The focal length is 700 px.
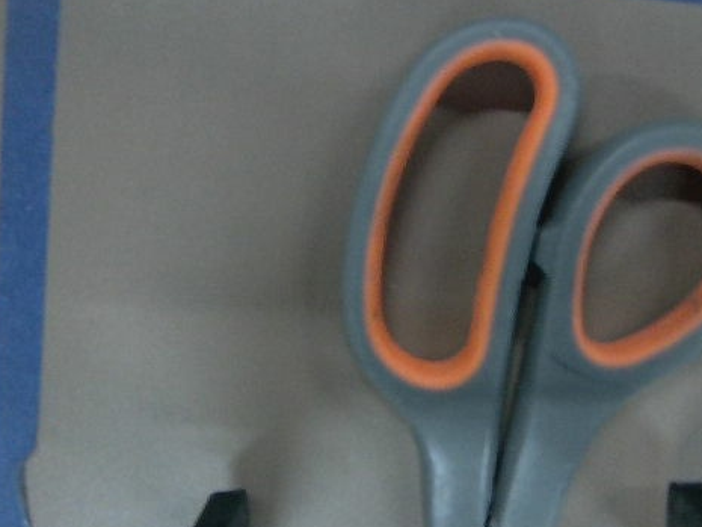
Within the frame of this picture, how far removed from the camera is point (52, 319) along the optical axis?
143 mm

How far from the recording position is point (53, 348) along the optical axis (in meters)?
0.144

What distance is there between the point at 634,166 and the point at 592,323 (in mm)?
32

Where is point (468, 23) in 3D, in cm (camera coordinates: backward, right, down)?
(-13.0, 2.2, -4.5)

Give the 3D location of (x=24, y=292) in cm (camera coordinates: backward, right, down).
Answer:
(-14.3, -6.4, 0.6)

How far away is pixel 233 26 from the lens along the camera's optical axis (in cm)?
13.3

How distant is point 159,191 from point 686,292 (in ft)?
0.345

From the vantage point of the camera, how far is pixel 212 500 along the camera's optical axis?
0.471 feet

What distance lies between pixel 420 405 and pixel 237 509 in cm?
4.2

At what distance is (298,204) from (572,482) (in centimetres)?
8.0

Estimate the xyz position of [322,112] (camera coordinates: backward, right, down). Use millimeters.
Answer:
(-134, -5, -29)

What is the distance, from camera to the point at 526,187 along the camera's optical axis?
12.8 centimetres

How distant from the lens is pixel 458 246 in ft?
0.448

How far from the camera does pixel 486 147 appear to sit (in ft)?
0.437

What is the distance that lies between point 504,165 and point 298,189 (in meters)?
0.040

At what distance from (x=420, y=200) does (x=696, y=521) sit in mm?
80

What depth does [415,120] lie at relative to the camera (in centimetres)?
13.0

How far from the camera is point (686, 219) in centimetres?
13.3
